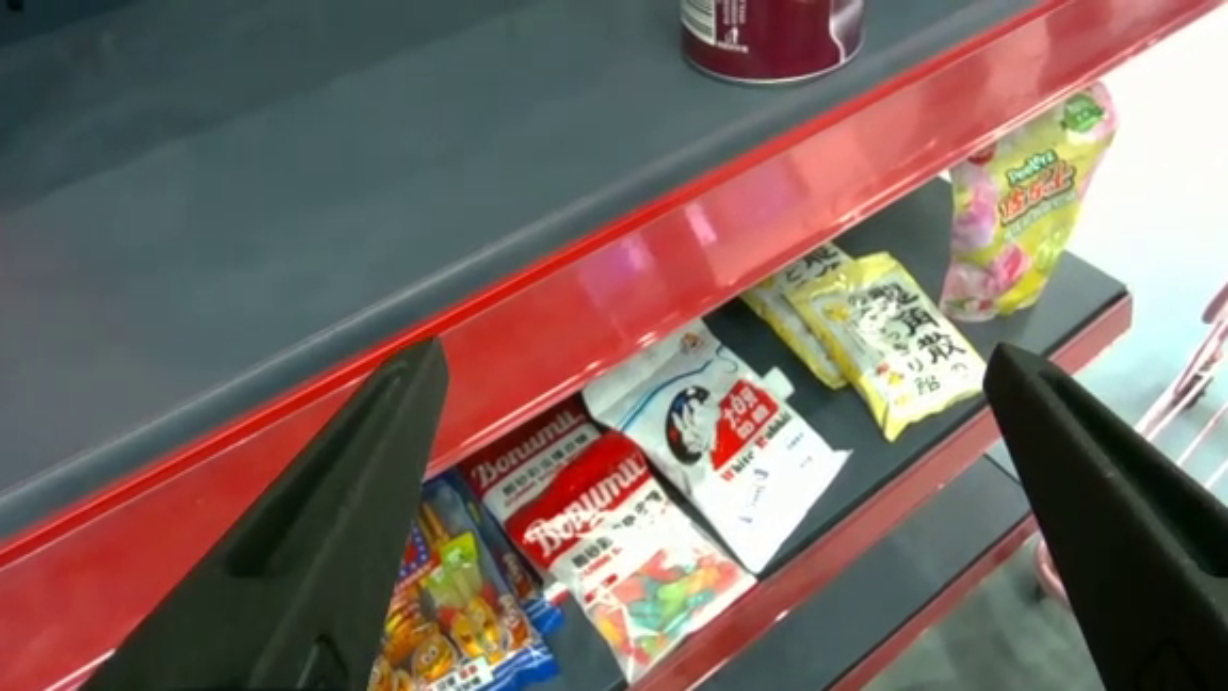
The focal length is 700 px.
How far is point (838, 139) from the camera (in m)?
0.231
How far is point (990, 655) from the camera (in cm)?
100.7
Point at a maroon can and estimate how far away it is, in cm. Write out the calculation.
Location: (757, 41)
Endpoints: (683, 41), (860, 41)
Span in pixels = 860 - 683 = 177 px
Actual span ≈ 6.1 cm
Depth = focal length · actual span / span in pixels = 700 · 6.1 / 177 = 24.1 cm
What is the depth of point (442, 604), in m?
0.538
